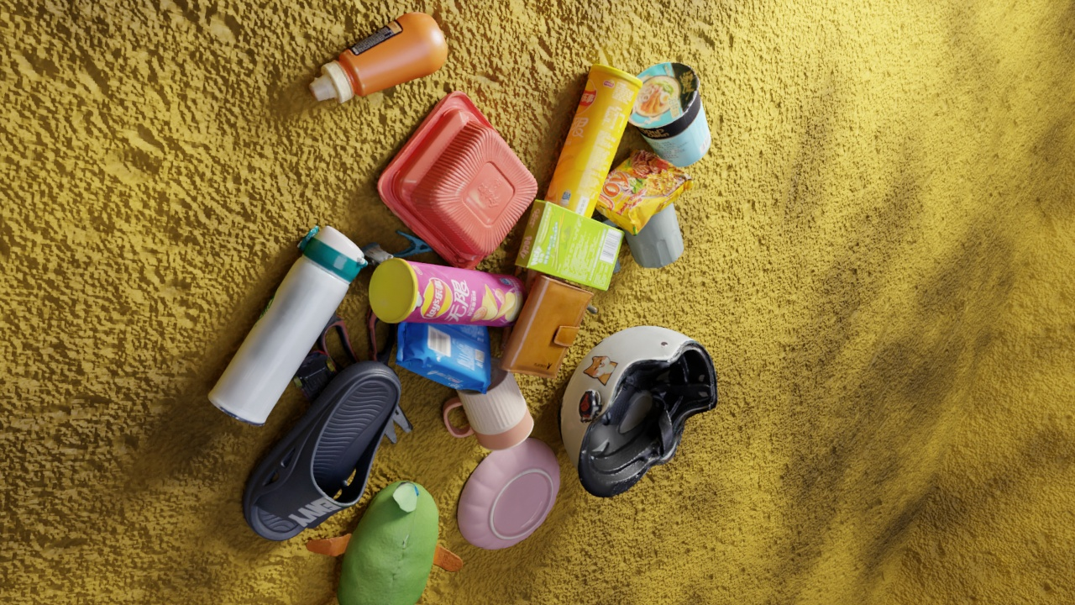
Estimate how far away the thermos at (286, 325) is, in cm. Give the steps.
Opposite edges: (344, 235), (228, 415)
Real span parallel to the image plane ≈ 23.5 cm
Apparent span = √((344 - 228)² + (415 - 235)²) = 214 px
Focal length ≈ 770 px
Depth = focal length · real span / apparent span = 770 · 23.5 / 214 = 84.6 cm
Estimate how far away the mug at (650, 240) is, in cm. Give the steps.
Opposite edges: (630, 250), (680, 230)
Real span parallel to the image plane ≈ 8.0 cm
Apparent span = √((680 - 630)² + (250 - 230)²) = 54 px
Depth = focal length · real span / apparent span = 770 · 8.0 / 54 = 114.1 cm
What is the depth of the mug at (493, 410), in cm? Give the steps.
Opposite edges: (450, 433), (514, 376)
Real span parallel to the image plane ≈ 11.9 cm
Apparent span = √((514 - 450)² + (433 - 376)²) = 86 px
Depth = focal length · real span / apparent span = 770 · 11.9 / 86 = 106.5 cm
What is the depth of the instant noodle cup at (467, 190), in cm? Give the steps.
Opposite edges: (410, 135), (510, 231)
Real span parallel to the image plane ≈ 16.5 cm
Apparent span = √((510 - 410)² + (231 - 135)²) = 139 px
Depth = focal length · real span / apparent span = 770 · 16.5 / 139 = 91.4 cm
